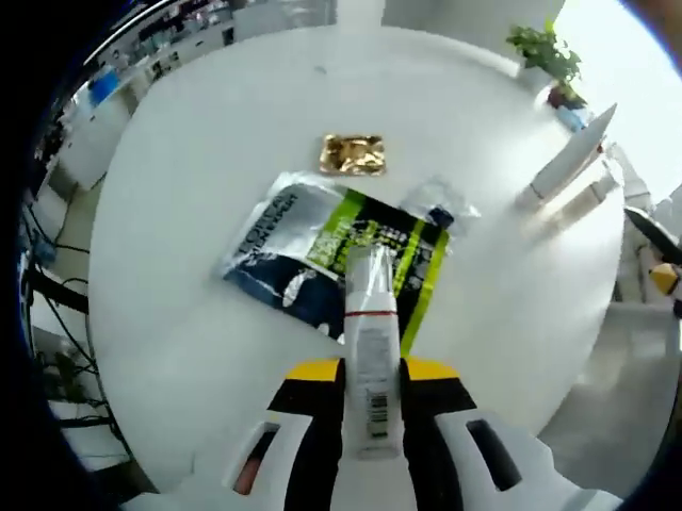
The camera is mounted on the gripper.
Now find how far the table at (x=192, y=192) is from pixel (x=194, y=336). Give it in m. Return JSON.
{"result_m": 0.142}

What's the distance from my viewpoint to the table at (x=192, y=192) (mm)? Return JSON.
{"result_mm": 173}

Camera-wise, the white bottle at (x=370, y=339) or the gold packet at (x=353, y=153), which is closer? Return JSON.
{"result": "white bottle"}

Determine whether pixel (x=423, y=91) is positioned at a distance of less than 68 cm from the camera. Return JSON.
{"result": true}

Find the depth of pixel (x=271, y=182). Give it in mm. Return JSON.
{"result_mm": 185}

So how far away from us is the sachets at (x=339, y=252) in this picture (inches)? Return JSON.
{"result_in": 6.5}

